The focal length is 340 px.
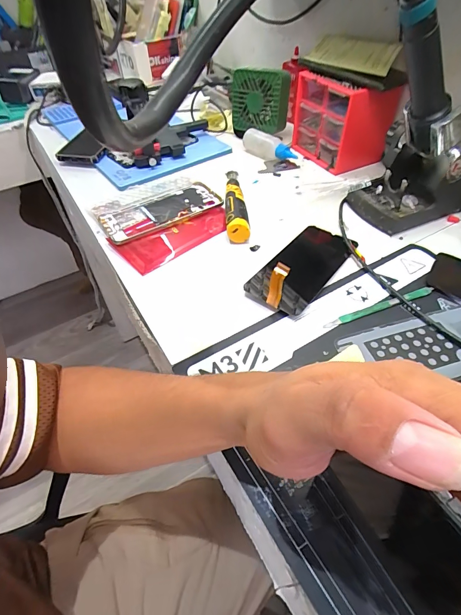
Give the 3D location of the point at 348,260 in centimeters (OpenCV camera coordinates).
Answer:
(14.5, -5.7, 42.0)

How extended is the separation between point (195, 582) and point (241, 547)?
6.4 centimetres

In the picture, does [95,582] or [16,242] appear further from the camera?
[16,242]

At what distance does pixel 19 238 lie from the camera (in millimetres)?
1208

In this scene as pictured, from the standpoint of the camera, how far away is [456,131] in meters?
0.39

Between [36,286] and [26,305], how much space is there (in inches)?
3.59

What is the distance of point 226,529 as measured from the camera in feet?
1.37

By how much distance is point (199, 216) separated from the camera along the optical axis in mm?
476

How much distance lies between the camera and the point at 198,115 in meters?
0.72

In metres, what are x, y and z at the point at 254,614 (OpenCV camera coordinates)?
(0.029, 0.370, 0.414)

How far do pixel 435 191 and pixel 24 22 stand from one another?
1.03m

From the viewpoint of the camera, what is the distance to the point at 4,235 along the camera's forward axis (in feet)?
3.84

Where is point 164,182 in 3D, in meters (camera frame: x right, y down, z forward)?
(-0.104, -0.197, 0.543)

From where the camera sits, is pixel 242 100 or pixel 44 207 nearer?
pixel 242 100

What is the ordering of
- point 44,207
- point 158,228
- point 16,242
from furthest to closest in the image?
point 16,242
point 44,207
point 158,228

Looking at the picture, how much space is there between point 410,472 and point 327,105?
580mm

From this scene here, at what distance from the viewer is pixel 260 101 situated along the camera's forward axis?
1.971ft

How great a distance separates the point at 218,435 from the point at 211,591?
0.950ft

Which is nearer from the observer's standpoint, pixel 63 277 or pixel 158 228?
pixel 158 228

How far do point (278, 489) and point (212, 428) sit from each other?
83mm

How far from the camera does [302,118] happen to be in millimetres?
611

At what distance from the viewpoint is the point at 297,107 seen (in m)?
0.59

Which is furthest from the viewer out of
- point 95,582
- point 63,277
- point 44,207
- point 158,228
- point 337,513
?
point 63,277
